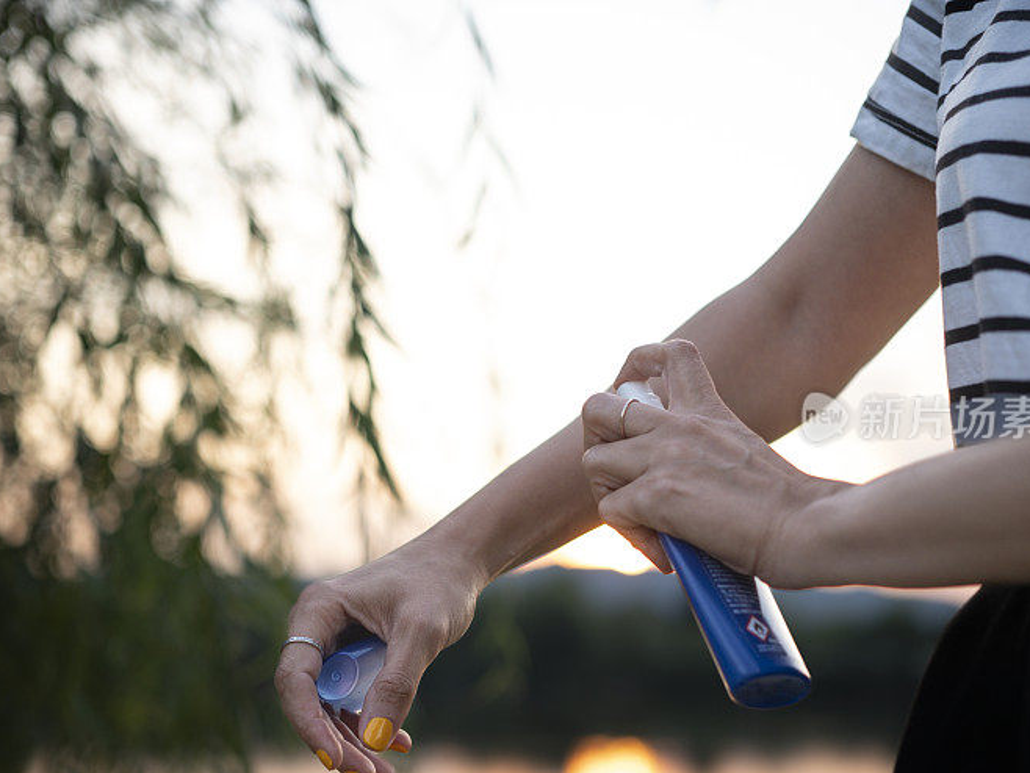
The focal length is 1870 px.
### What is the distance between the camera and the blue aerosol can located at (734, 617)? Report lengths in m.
0.865 metres

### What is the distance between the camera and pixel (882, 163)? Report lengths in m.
1.014 metres

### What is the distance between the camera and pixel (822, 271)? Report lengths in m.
1.032 metres

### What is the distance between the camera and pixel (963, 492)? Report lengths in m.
0.800 metres

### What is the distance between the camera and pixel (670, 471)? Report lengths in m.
0.886 metres

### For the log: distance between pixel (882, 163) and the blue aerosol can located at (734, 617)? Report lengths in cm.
29.1 centimetres

